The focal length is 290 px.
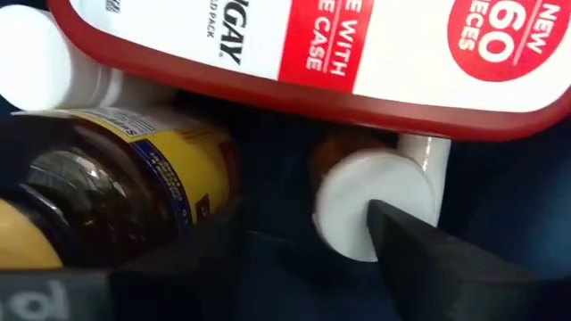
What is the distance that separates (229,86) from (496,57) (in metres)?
0.07

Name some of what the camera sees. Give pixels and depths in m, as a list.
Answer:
- white-capped bottle (352, 209): 0.103 m
- amber yellow-capped bottle (115, 178): 0.076 m

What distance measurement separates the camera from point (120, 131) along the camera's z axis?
3.40 inches

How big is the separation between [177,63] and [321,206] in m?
0.07

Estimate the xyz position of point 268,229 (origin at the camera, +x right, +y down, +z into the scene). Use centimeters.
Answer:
(-1.2, 4.0, 17.4)

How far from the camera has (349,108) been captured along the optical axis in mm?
84

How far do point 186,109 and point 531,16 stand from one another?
128mm

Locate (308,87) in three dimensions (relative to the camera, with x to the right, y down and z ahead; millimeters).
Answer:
(6, -21, 82)

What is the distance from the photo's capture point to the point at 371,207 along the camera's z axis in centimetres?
10.2

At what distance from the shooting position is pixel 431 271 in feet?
0.22

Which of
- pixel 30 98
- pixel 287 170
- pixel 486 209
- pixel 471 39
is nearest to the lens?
pixel 471 39

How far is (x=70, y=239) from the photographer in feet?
0.21

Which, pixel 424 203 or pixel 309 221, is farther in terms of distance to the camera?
pixel 309 221

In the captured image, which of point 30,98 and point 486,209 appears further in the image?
point 486,209

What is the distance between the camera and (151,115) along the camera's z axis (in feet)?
0.36

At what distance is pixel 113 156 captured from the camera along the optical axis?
78mm

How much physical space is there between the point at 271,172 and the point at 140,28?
3.98 inches

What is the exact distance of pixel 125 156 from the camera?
80 mm
